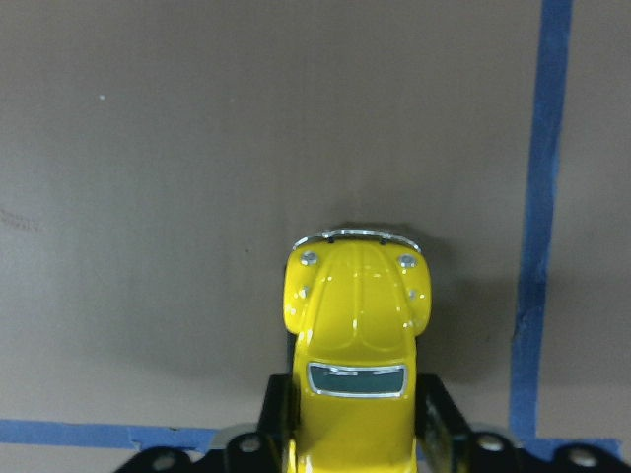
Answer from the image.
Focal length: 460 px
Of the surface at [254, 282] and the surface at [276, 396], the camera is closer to the surface at [276, 396].
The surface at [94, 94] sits 15.8 centimeters from the camera.
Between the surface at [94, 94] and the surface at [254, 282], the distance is 8.6 centimeters.
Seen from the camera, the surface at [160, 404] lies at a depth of 17.4 centimeters.
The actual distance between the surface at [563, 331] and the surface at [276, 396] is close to 10.8 centimeters.
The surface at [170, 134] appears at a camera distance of 16.0 centimeters.
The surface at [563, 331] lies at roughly 16.6 centimeters from the camera.
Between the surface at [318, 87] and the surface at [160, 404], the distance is 13.1 centimeters.
